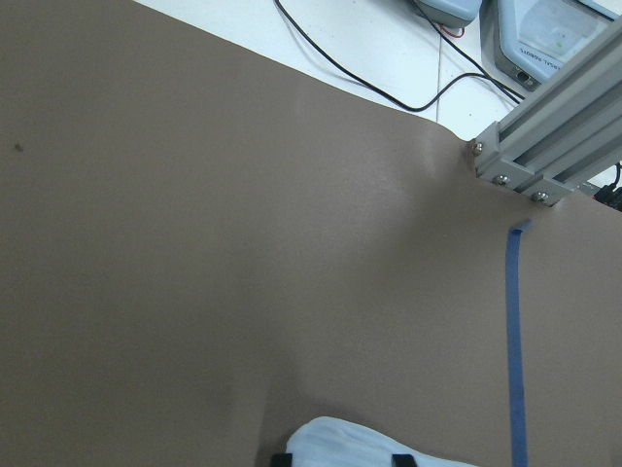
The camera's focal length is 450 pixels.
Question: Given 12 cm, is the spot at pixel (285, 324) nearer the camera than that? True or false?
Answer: False.

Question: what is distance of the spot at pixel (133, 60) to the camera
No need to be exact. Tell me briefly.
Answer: Somewhere near 25 cm.

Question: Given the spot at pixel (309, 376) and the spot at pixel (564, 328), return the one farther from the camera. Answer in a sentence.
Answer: It's the spot at pixel (564, 328).

